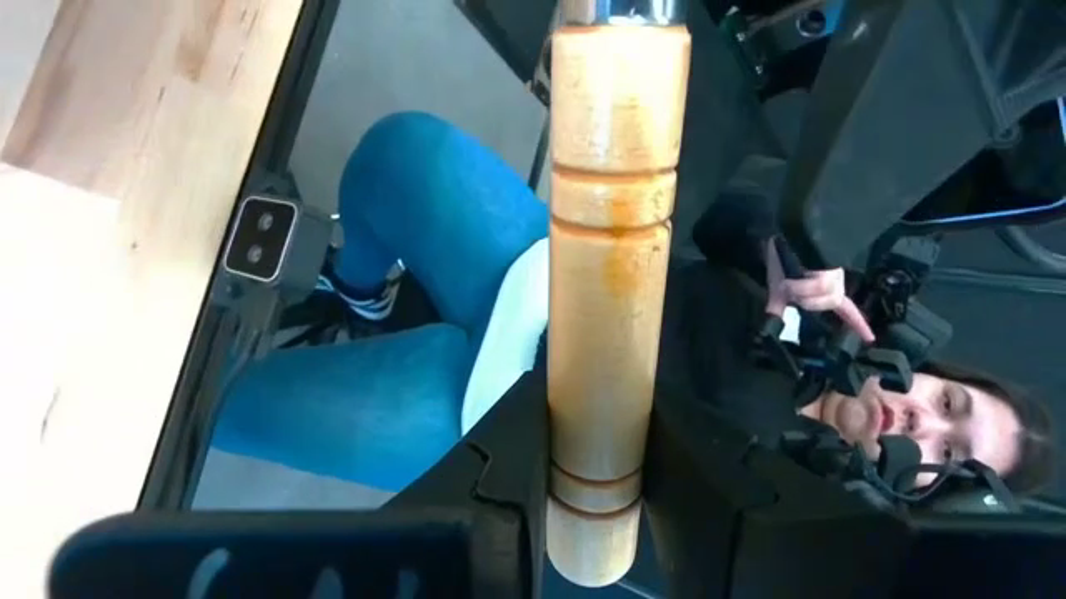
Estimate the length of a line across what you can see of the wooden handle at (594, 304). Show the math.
Physical span: about 1.7 cm
Edges: (550, 304), (662, 305)
Span in the image = sqrt((662 - 550)^2 + (305 - 304)^2) = 112 px
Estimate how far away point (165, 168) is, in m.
0.269
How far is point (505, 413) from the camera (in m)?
0.081
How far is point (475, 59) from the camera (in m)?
1.510
